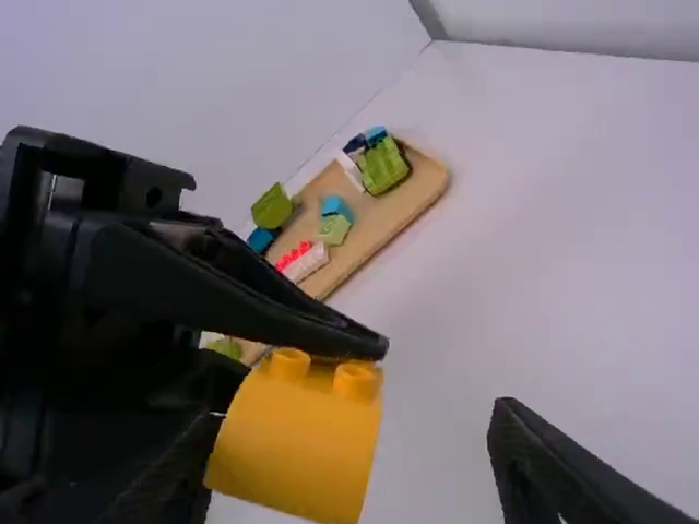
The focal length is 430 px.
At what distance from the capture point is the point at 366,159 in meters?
0.57

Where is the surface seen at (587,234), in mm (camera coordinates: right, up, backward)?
(180, 25, -324)

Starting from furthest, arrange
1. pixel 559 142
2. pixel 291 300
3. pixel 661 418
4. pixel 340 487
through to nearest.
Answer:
pixel 559 142 > pixel 661 418 > pixel 291 300 > pixel 340 487

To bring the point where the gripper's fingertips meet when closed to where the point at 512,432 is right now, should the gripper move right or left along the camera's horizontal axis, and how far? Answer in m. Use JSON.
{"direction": "right", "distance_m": 0.030}

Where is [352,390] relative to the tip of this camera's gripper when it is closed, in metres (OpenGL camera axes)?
(0.000, 0.007, -0.001)

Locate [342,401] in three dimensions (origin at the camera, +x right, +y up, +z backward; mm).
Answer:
(-2, -29, -94)

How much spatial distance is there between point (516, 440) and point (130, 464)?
0.07 m

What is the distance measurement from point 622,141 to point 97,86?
2.304 feet

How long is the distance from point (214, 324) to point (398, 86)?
28.50 inches

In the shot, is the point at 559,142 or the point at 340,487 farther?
the point at 559,142

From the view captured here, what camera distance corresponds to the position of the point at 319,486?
0.09 m

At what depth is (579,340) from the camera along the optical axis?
0.917ft

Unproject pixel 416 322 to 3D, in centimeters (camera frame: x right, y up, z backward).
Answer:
(5.8, -4.9, -38.1)

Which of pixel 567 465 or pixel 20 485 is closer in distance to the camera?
pixel 567 465

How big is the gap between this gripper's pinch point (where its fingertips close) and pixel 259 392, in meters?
0.02

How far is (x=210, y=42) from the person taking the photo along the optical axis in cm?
66.4

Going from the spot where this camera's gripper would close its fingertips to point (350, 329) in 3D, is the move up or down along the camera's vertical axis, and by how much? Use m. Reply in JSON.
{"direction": "up", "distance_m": 0.018}

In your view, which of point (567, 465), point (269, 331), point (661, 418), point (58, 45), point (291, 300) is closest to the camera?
point (567, 465)

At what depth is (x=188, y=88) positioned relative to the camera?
0.69 meters

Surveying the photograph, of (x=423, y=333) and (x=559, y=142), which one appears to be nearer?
(x=423, y=333)

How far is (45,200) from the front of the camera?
0.11 metres

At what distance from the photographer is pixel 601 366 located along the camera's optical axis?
261mm

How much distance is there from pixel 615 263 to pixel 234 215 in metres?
0.66

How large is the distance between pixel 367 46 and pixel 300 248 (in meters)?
0.41

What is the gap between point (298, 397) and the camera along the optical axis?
0.09m

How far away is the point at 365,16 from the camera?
0.71 m

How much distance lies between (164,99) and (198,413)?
72.0 centimetres
